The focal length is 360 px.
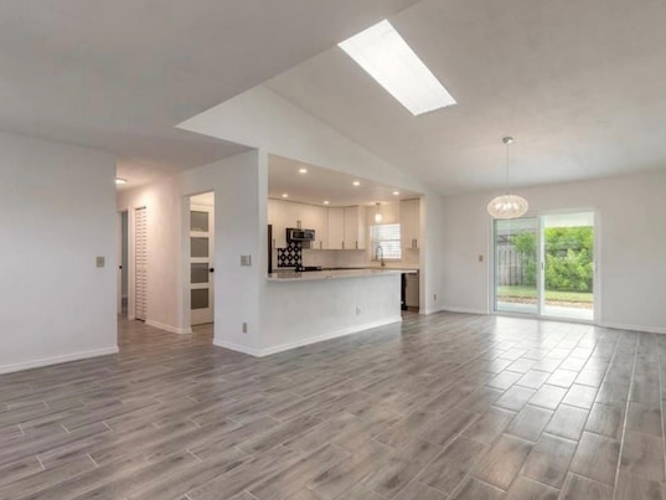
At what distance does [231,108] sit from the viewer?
4149 millimetres

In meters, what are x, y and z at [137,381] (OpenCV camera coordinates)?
(-1.88, 1.27, 3.63)

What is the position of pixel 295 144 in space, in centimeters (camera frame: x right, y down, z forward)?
(-47, -137, 478)

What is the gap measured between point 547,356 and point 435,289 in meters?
3.51

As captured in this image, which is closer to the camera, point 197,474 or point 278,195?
point 197,474

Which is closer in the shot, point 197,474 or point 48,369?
point 197,474

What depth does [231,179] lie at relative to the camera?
4.82m

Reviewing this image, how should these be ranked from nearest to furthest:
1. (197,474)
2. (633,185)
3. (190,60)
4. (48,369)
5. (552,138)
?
(197,474) < (190,60) < (48,369) < (552,138) < (633,185)

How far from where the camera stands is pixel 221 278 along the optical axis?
495cm

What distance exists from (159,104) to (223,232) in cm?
200

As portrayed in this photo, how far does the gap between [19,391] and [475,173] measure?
6668 millimetres

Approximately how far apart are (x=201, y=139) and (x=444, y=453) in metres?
3.77

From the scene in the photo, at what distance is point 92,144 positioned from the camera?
432cm

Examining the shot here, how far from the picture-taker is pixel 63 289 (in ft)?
14.2

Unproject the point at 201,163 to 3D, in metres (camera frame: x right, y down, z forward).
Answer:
(-1.80, -1.20, 5.14)

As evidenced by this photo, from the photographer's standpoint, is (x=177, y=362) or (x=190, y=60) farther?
(x=177, y=362)

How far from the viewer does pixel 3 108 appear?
3.29 m

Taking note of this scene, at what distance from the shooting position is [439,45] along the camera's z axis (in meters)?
3.32

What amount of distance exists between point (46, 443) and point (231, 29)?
2.86 meters

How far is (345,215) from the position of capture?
29.9 ft

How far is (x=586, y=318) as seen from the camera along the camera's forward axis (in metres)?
6.26

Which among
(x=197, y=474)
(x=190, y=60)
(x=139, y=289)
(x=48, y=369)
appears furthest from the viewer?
(x=139, y=289)

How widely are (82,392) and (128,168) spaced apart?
3273 mm
